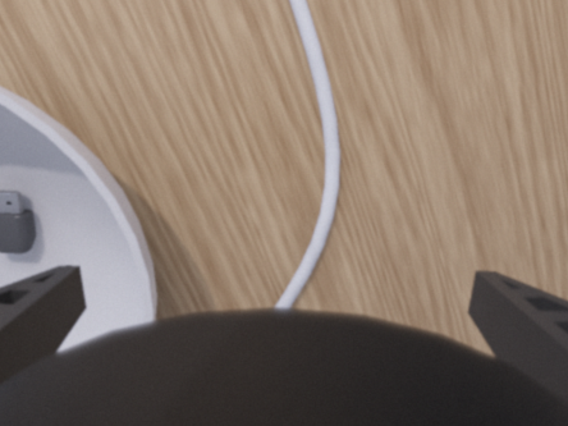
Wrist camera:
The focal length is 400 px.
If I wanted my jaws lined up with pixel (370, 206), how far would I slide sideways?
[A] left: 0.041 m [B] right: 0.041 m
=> [B] right: 0.041 m
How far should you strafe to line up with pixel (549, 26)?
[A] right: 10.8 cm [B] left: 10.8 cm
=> [A] right: 10.8 cm
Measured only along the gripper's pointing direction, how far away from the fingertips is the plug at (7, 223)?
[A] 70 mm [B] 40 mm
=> [A] 70 mm
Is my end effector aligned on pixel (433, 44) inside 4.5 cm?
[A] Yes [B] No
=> [B] No
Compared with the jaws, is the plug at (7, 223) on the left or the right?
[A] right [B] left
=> [B] left
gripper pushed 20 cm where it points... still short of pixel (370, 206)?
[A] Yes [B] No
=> [B] No
